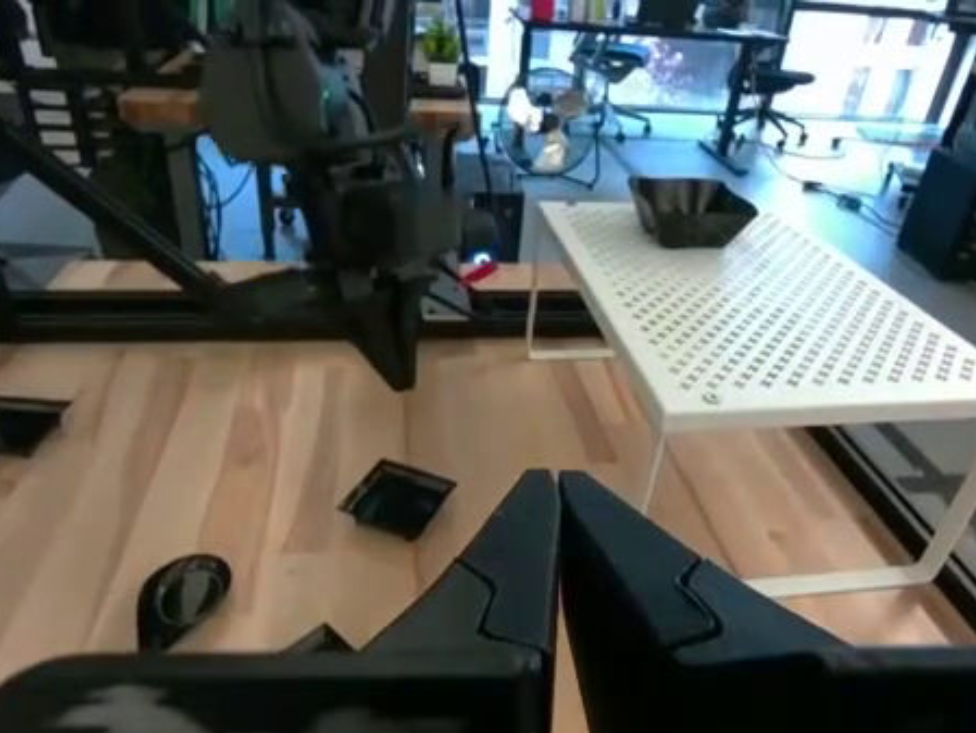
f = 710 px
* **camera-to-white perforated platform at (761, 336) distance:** 43.2cm
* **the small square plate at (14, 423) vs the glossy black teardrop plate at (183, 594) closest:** the glossy black teardrop plate
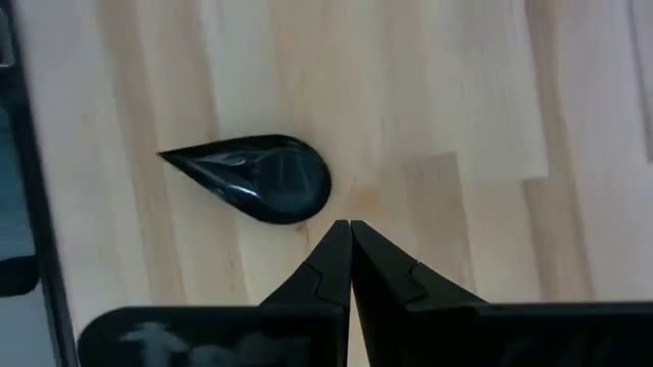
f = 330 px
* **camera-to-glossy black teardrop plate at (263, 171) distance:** 18.2cm
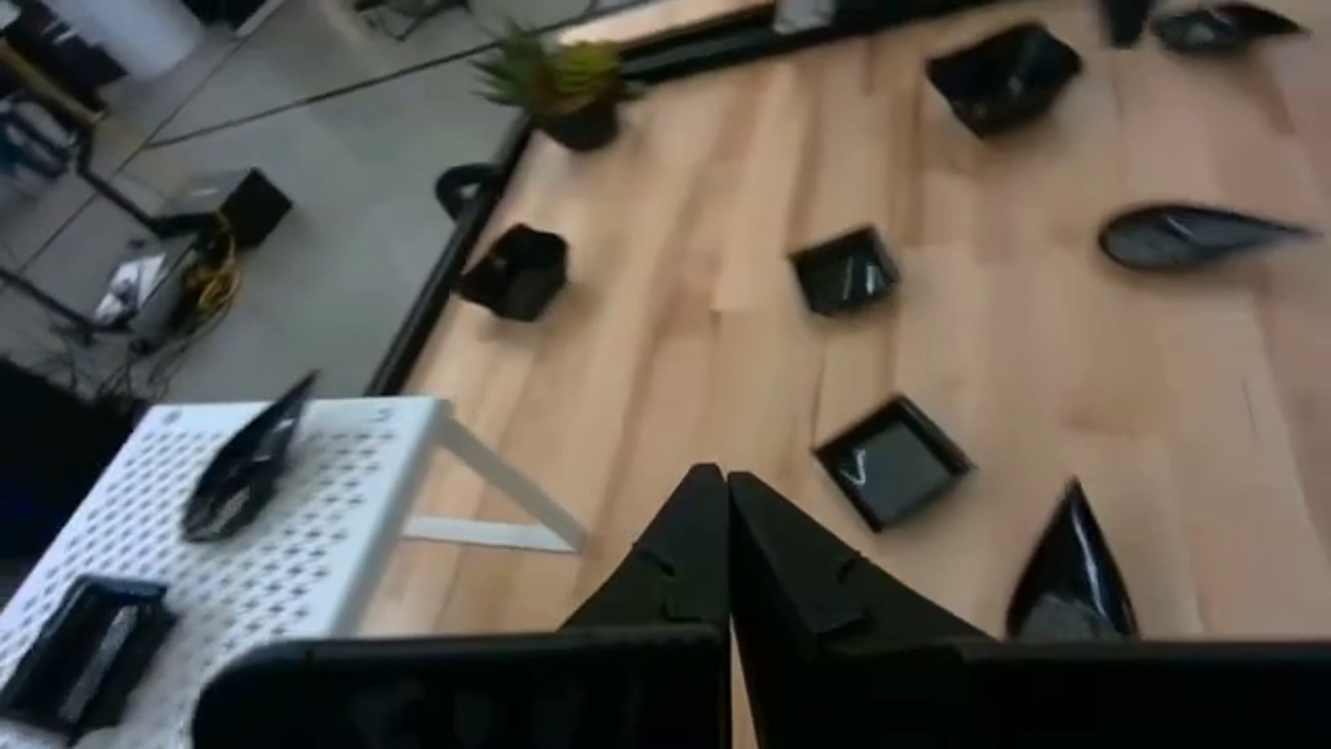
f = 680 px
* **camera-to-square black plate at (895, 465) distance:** 36.4cm
